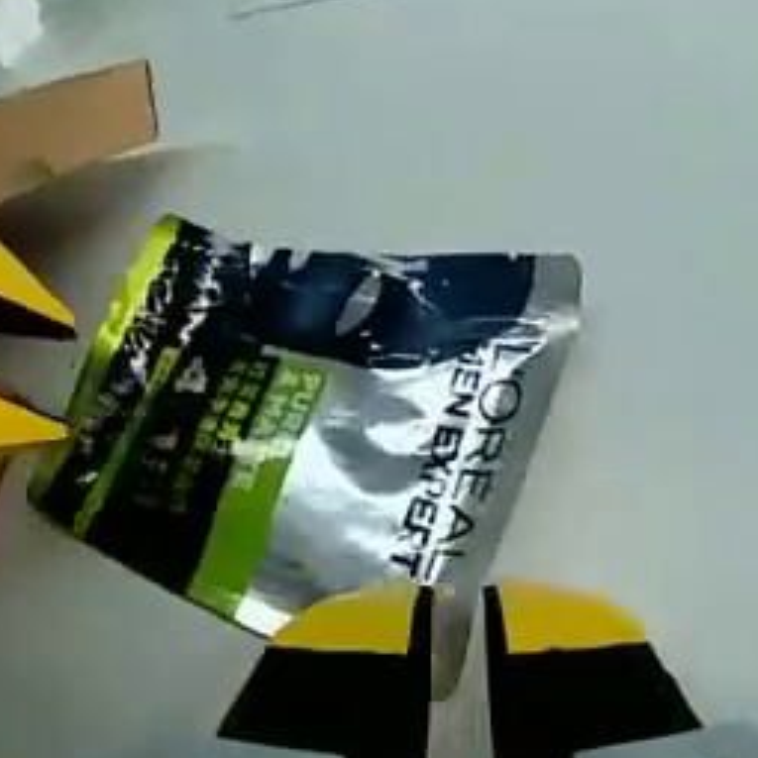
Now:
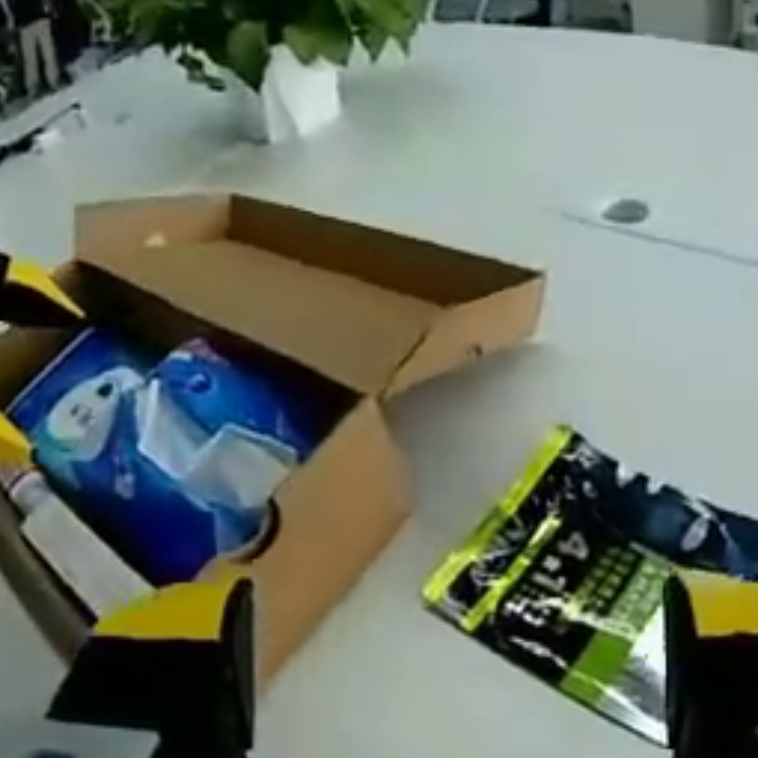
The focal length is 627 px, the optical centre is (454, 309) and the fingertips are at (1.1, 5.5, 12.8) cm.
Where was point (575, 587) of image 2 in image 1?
[193, 430]
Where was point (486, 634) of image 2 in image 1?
[98, 537]
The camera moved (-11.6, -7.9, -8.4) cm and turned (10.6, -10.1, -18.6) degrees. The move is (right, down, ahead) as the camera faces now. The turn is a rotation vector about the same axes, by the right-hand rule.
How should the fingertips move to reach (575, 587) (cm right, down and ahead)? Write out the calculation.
Match in image 1: (193, 430)
Lens distortion: too large to triangulate
Depth ≈ 26.2 cm
Right of the camera ≈ 5.5 cm
Down from the camera ≈ 12.7 cm
From the fingertips = (right, down, depth) - fingertips = (5.5, 12.7, 26.2) - (1.1, 5.5, 12.8) = (4.4, 7.2, 13.4) cm
Would closing now pinch that exact spot? no
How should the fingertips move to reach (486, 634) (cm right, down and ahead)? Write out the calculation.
Match in image 1: (98, 537)
Lens distortion: too large to triangulate
Depth ≈ 25.1 cm
Right of the camera ≈ 1.4 cm
Down from the camera ≈ 14.4 cm
From the fingertips = (right, down, depth) - fingertips = (1.4, 14.4, 25.1) - (1.1, 5.5, 12.8) = (0.3, 8.9, 12.3) cm
Would closing now pinch that exact spot? no
